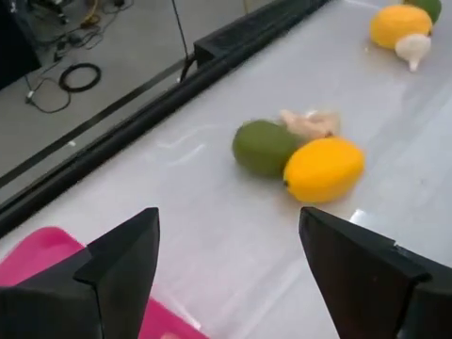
<question>If this photo were flipped top-to-bottom, on which side of centre would the garlic bulb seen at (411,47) be: left or right?
(A) right (B) left</question>
<answer>(A)</answer>
<question>Considering only the garlic bulb and the yellow fruit seen at (326,164), is the yellow fruit seen at (326,164) in the background or the foreground?
(A) the background (B) the foreground</question>
<answer>(B)</answer>
<question>With x growing to the right, is centre_x minus the garlic bulb's x less than zero?
(A) yes (B) no</question>
<answer>(A)</answer>
<question>Suppose the lens is sharp at the distance of the garlic bulb. Is the yellow fruit seen at (326,164) blurry from being in front of the focus or behind the focus?
(A) behind the focus (B) in front of the focus</question>
<answer>(B)</answer>
<question>If the robot must leave behind whichever item appears nearer the bottom of the photo, which of the garlic bulb or the yellow fruit seen at (326,164) does it take?
(A) the yellow fruit (B) the garlic bulb</question>
<answer>(B)</answer>
<question>A horizontal line sweeps up the photo from the bottom edge. Which of the yellow fruit seen at (326,164) or the garlic bulb does it touch first?
(A) the yellow fruit (B) the garlic bulb</question>
<answer>(A)</answer>
